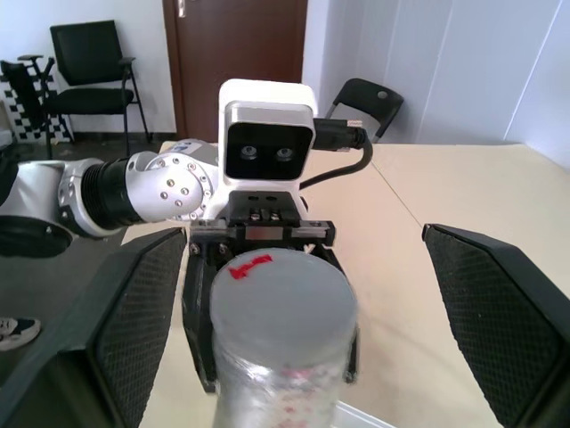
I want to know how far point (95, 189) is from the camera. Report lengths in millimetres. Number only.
267
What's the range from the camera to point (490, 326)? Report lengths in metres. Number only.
0.072
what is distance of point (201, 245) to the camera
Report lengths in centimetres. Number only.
16.2
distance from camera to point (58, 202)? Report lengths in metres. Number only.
0.272
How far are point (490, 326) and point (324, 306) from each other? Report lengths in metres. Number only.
0.046
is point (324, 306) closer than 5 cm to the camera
Nope.
